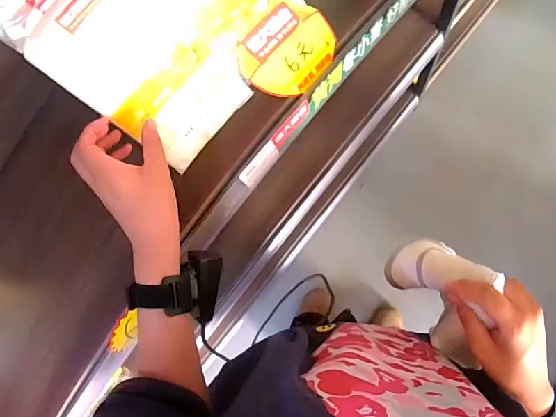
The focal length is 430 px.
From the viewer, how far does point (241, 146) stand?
1.593 ft

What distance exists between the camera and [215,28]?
0.428 meters

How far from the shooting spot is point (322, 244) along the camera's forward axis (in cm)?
135.0

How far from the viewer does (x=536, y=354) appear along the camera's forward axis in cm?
31.8

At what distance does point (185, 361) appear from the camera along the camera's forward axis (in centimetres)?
37.1

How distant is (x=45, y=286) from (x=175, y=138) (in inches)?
10.25

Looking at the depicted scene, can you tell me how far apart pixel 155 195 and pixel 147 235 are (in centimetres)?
3.6

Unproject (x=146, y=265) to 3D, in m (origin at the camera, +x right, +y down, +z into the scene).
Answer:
(-0.118, 0.049, 0.369)

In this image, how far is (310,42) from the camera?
485mm

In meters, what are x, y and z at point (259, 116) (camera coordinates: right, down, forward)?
(-0.021, -0.108, 0.494)

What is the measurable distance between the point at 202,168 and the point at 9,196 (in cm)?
29.1

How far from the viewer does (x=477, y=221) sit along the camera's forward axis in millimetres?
1248

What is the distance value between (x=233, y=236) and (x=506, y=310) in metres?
0.647

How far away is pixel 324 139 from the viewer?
3.182ft

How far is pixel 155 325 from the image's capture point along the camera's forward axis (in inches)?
14.24

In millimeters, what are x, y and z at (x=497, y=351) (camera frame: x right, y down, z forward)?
(194, 117, 325)
